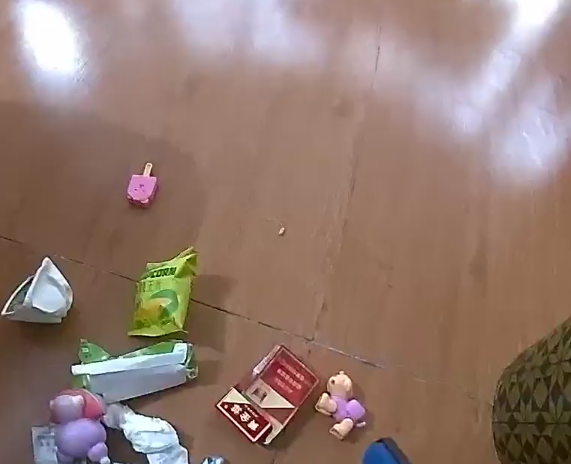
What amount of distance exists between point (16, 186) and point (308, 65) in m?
0.473

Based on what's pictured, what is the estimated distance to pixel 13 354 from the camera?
437mm

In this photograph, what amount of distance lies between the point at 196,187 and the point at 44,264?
214 millimetres

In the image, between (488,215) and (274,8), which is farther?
(274,8)

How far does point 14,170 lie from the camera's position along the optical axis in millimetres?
561

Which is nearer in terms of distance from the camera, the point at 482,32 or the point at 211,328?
the point at 211,328

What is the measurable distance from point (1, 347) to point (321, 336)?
0.361 m

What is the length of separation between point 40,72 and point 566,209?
86.2 centimetres

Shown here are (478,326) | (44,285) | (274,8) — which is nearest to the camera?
(44,285)

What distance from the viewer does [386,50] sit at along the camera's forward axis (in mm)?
764

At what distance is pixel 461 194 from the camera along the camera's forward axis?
62.0 centimetres

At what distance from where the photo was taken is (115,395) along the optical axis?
411 millimetres

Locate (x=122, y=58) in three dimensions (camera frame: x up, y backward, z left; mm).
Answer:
(294, -692, 245)

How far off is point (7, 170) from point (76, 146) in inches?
4.09

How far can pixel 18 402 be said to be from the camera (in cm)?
41.1

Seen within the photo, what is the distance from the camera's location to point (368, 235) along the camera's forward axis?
56.8 cm

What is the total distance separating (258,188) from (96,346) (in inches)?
10.75

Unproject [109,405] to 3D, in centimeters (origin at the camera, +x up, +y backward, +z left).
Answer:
(-16.8, -40.9, 17.1)

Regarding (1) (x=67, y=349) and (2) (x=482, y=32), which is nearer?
(1) (x=67, y=349)

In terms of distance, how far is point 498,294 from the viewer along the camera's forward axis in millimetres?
553

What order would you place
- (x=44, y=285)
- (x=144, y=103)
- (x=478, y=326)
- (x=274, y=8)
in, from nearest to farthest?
1. (x=44, y=285)
2. (x=478, y=326)
3. (x=144, y=103)
4. (x=274, y=8)

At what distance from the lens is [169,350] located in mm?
431

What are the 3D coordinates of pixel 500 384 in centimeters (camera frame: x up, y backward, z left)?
(-16.2, -49.3, -26.5)
